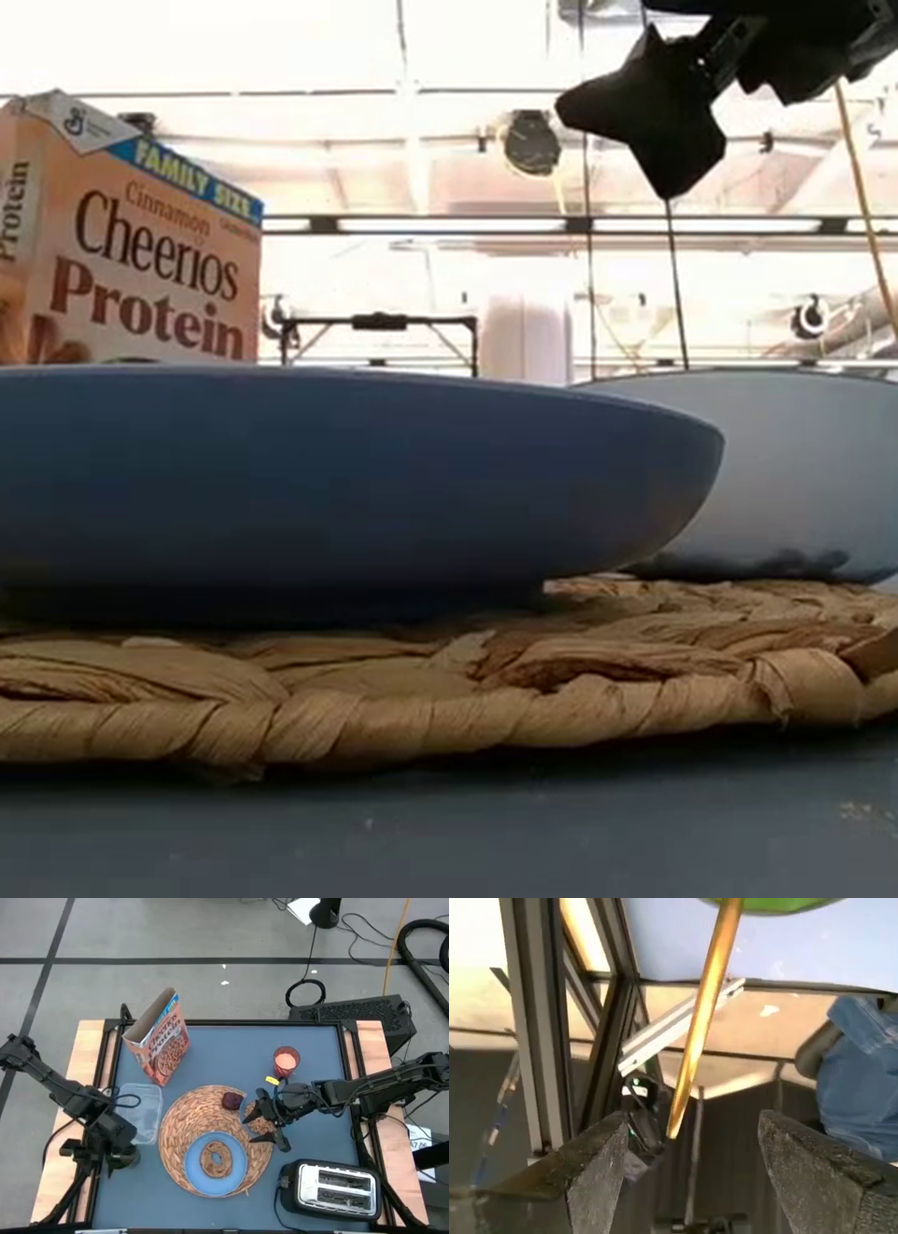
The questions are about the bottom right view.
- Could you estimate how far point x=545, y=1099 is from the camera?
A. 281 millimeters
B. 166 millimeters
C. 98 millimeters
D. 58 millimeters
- B
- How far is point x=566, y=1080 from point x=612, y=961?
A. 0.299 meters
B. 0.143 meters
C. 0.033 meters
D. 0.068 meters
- B
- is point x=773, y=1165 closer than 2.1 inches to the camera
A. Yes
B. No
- B
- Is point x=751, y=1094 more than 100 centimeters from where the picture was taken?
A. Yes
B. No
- A
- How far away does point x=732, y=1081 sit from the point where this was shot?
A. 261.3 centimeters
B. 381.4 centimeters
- A
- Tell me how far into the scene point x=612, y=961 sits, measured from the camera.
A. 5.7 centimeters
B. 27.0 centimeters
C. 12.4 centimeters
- B
